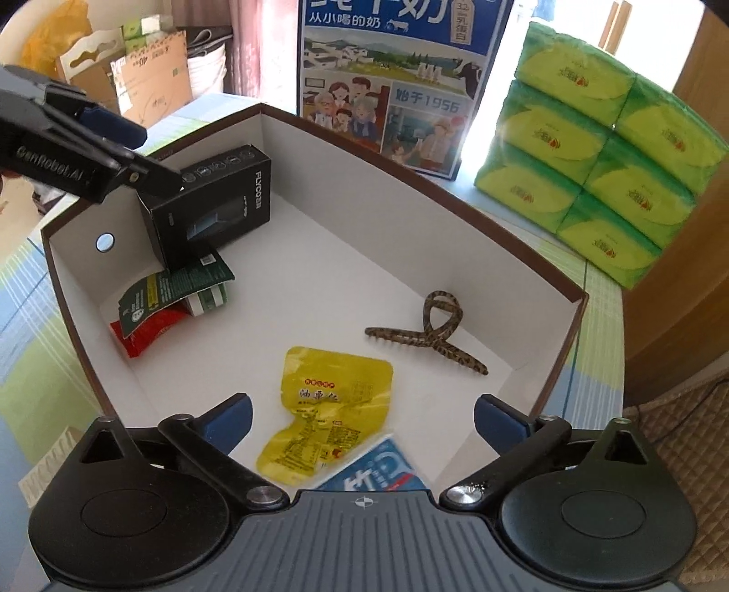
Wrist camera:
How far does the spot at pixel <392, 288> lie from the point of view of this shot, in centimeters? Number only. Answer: 30.9
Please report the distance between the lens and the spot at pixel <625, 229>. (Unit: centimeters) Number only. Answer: 30.1
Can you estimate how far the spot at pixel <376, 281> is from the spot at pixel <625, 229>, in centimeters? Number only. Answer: 30.4
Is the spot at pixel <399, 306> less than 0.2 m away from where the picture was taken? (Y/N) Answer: N
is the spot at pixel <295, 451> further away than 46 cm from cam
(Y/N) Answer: N
